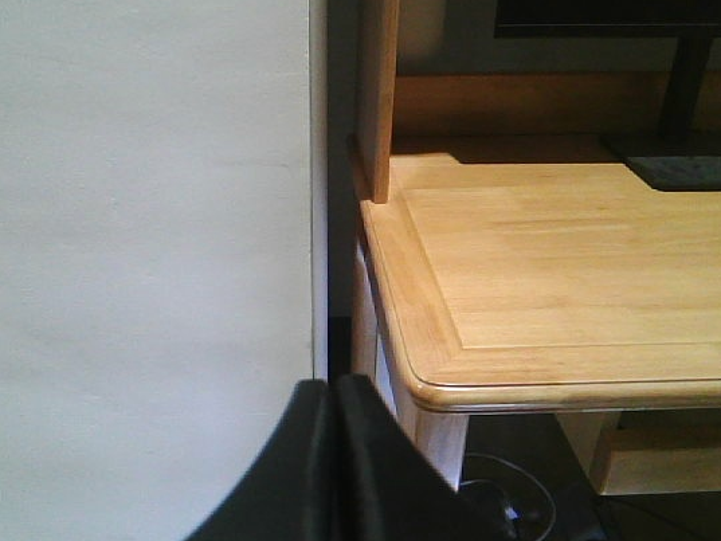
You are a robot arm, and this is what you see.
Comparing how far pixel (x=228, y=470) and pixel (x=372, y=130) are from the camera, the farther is pixel (x=228, y=470).
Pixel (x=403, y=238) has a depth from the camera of 63.4 centimetres.
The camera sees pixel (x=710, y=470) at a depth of 51.0 centimetres.
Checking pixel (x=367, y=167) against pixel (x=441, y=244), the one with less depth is pixel (x=441, y=244).
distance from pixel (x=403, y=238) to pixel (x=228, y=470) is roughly 42.2 centimetres
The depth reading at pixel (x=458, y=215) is 67.8 centimetres.
